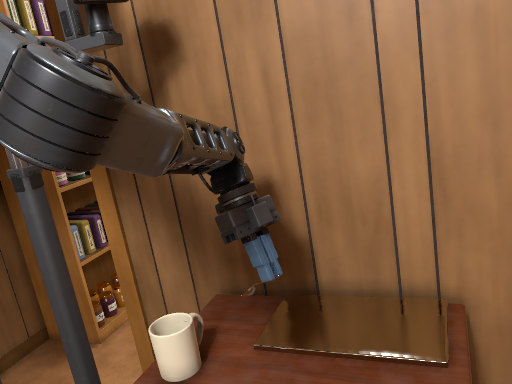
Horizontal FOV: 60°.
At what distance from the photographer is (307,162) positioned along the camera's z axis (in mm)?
928

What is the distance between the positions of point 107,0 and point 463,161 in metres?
0.69

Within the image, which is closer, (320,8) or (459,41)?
(459,41)

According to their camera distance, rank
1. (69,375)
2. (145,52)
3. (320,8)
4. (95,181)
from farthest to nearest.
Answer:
1. (69,375)
2. (95,181)
3. (145,52)
4. (320,8)

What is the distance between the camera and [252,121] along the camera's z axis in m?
0.95

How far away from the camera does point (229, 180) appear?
735mm

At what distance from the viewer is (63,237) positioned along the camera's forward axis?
79.60 inches

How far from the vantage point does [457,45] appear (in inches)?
30.10

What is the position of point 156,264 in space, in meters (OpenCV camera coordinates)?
(-0.264, 0.192, 1.170)

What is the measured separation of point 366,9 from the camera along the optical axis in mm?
802

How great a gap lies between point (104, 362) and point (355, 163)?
162.2cm

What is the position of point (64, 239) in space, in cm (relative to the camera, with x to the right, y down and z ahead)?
(-87.8, 21.8, 202.3)

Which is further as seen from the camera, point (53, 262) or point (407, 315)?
point (53, 262)

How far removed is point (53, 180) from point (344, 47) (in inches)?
60.97

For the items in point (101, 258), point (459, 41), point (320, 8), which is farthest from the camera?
point (101, 258)

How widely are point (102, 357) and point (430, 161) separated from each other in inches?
69.65

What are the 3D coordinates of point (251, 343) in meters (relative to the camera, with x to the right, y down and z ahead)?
(-0.009, 0.296, 0.862)

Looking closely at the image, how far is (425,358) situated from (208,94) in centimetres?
66.5

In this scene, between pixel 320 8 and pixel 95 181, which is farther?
pixel 95 181

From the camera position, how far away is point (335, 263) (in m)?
0.97

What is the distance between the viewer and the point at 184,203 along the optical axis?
1.08 m

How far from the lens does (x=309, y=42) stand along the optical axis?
0.86 m

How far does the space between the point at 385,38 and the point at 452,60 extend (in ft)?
0.40
